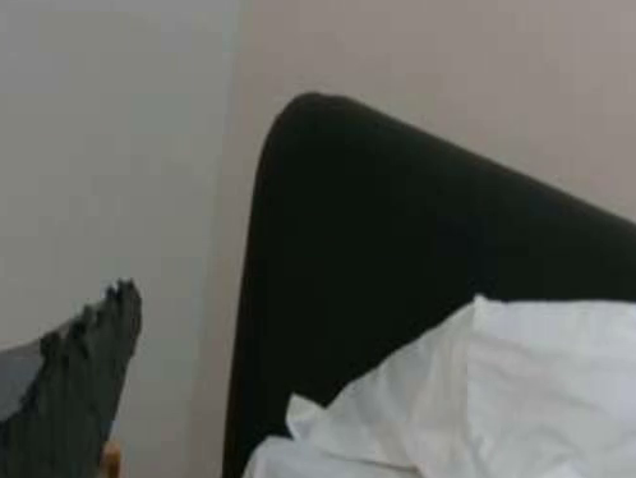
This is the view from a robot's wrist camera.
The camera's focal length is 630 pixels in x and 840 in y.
camera depth of point [529, 272] - 88 cm.
point [130, 143] z-depth - 117 cm.
estimated depth of point [87, 152] - 113 cm.
sensor-to-point [280, 31] distance - 132 cm.
distance from camera to point [371, 408] - 68 cm.
range point [290, 13] to point [529, 272] - 70 cm.
point [199, 100] observed depth - 124 cm.
